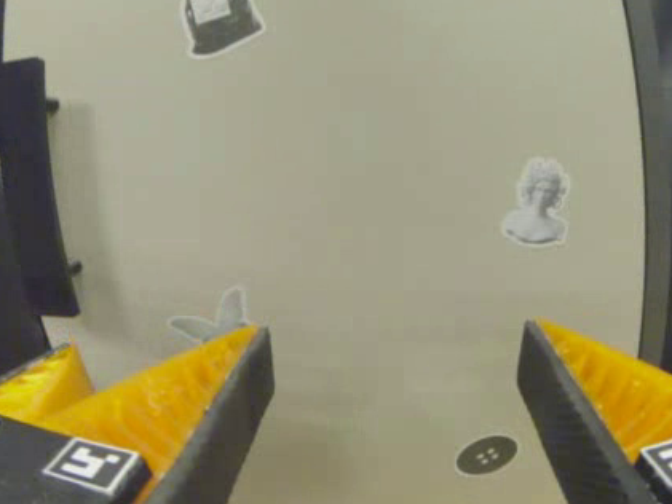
Prompt: Say the depth of the cabinet door seen at [331, 141]. Report lengths in metres. Reply in plain English.
Response: About 0.253m.

Prompt: How far does the point at [229, 136] lie from the point of view of this shot in metres? Reply in plain English.
Response: Close to 0.259m.

Prompt: Work out how far the point at [163, 78] is from the camera's viewpoint. Report lengths in metres. Reply in plain English.
Response: 0.254m.

Prompt: Distance of the point at [139, 402] from camera < 0.3m? Reply YES or NO.
Response: YES

Prompt: what is distance of the point at [233, 209] to the camera
Report lengths in metres. Reply in plain English.
Response: Roughly 0.270m.

Prompt: distance from camera to the point at [213, 201] in metres? Reply in plain English.
Response: Somewhere near 0.270m.

Prompt: Quick check: how far is the point at [213, 201] from the point at [139, 402] in metres? Reply in plain English.
Response: Close to 0.175m.

